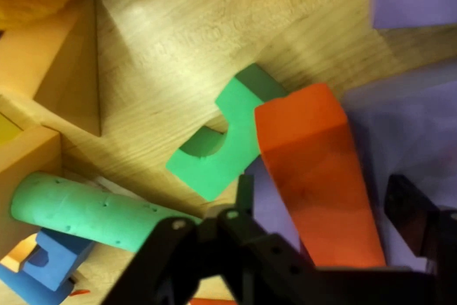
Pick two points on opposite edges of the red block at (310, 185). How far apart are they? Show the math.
True size ≈ 3.6 cm
Edges: (280, 194), (361, 171)
Size in the image = √((361 − 280)² + (194 − 171)²) = 84 px
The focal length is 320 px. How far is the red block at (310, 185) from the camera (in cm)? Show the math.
Depth = focal length × true size ÷ size in the image = 320 × 3.6 ÷ 84 = 13.7 cm
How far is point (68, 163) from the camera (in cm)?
26.5
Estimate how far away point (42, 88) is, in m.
0.178
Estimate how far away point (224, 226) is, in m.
0.113
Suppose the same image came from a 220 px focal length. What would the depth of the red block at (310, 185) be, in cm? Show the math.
Depth = focal length × true size ÷ size in the image = 220 × 3.6 ÷ 84 = 9.4 cm
